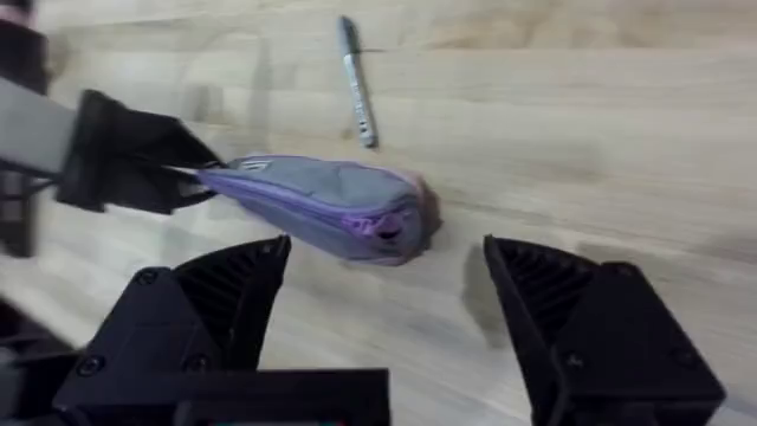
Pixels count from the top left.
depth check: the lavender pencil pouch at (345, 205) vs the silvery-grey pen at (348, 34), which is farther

The silvery-grey pen is further away.

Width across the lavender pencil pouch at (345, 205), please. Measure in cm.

Around 6.9 cm across.

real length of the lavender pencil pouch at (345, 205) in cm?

Estimated 21.5 cm.

